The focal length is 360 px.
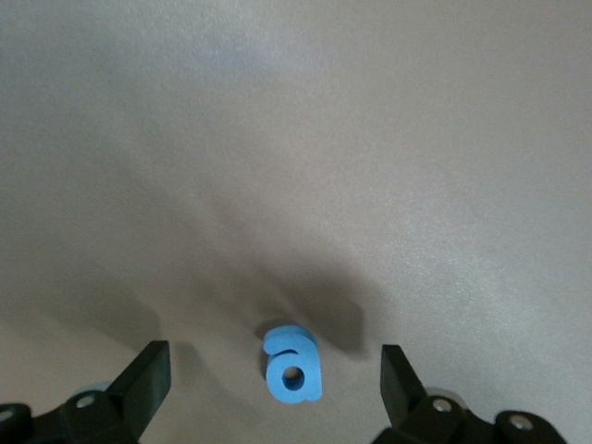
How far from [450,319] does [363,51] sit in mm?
119

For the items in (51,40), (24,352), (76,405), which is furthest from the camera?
(24,352)

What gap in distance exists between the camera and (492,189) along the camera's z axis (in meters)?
0.150

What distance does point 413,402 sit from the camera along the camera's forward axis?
114 mm

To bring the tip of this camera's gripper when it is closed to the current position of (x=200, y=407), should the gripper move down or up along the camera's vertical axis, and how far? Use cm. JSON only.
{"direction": "down", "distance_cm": 2.1}

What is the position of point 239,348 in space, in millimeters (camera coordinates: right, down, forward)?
(-26, 54, 158)

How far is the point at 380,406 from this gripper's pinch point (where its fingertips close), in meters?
0.053

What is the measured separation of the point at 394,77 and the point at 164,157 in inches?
3.83

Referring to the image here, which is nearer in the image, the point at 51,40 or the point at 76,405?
the point at 76,405

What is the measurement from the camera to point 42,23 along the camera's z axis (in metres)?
0.134

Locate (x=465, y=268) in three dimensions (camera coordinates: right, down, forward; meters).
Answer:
(0.073, 0.019, 0.155)

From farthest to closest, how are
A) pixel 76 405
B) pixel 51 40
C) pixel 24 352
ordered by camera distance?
pixel 24 352, pixel 51 40, pixel 76 405

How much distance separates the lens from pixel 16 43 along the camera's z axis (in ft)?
0.443

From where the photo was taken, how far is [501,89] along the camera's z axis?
143 millimetres

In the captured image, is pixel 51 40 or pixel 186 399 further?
pixel 186 399

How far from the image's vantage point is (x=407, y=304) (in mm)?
157

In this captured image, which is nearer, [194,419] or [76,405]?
[76,405]

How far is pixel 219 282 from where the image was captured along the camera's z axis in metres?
0.153

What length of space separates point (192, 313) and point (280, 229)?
53mm

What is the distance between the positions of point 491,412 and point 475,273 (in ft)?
0.227

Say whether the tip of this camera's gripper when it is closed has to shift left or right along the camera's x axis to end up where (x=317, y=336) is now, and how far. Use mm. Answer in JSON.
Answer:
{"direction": "right", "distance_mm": 19}

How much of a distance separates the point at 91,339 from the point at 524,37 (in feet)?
0.720

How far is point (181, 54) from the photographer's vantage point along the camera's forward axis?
0.137m

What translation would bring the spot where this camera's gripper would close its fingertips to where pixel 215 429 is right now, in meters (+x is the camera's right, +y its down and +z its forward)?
(-0.028, 0.032, 0.000)

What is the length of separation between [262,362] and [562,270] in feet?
0.457

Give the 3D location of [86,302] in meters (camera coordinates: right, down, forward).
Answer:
(-0.091, 0.033, 0.153)

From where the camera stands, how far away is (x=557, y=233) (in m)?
0.154
